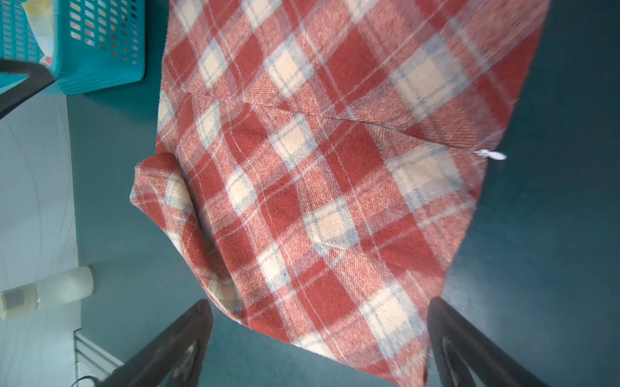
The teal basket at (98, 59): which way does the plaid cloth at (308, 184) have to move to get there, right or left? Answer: Left.
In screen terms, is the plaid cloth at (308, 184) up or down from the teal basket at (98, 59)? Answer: Down.
